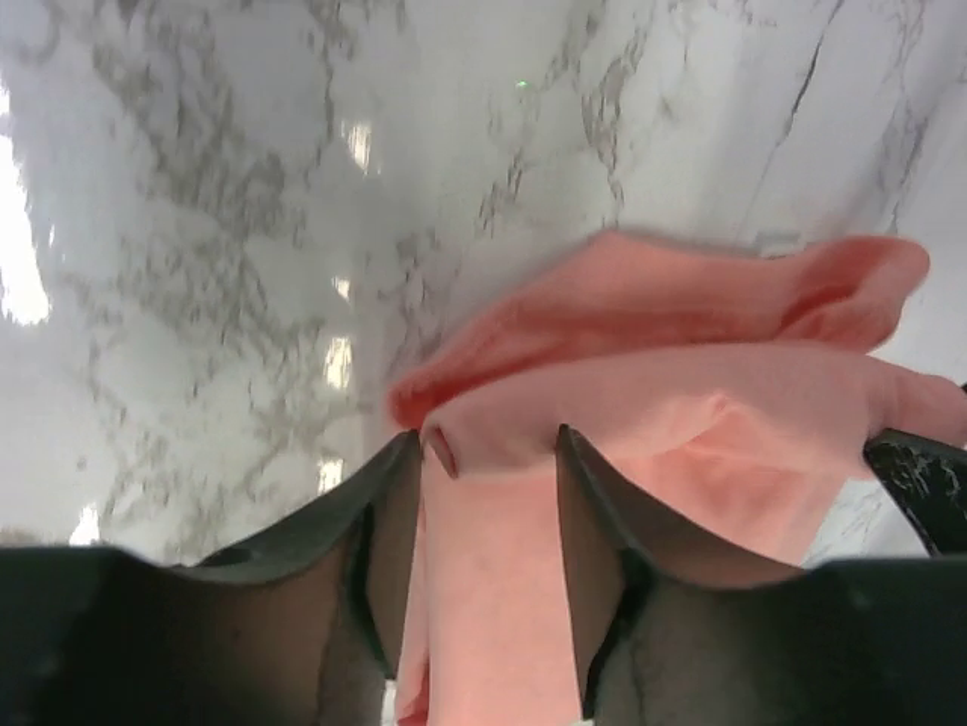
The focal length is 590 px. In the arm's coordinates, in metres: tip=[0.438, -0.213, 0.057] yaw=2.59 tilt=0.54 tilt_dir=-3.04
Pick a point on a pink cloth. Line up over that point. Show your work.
Pink cloth: pixel (719, 377)
Where the gripper would land: (485, 439)
Offset right in the image ≈ 0.072 m
Offset up in the image ≈ 0.002 m
Image right, in the arm's axes = (cos(yaw), sin(yaw)) = (cos(2.59), sin(2.59)) = (-0.852, 0.524)
Image up, in the arm's axes = (-sin(yaw), cos(yaw)) = (-0.524, -0.852)
Move = offset right · image right + offset up · image up = 0.072 · (-0.852, 0.524) + 0.002 · (-0.524, -0.852) = (-0.062, 0.036) m
New position = tip + move = (0.438, -0.213) + (-0.062, 0.036) = (0.376, -0.177) m
Distance to move = √((-0.062)² + 0.036²) = 0.072 m
Lined up to begin with (within 0.02 m)? 0.072 ≥ 0.02, so no
